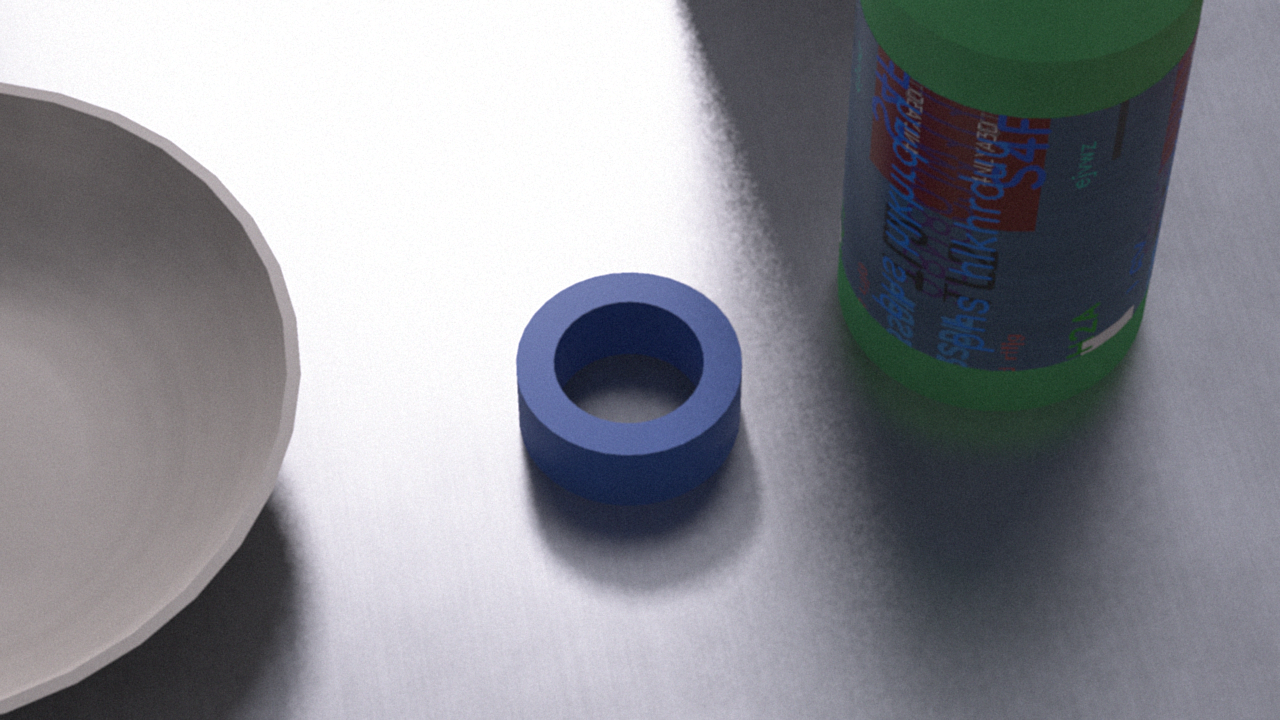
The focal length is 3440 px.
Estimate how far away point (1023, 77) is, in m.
0.656
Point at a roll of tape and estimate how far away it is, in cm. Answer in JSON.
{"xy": [629, 328], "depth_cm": 74.7}
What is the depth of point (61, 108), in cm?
75.4
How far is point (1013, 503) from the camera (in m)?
0.731
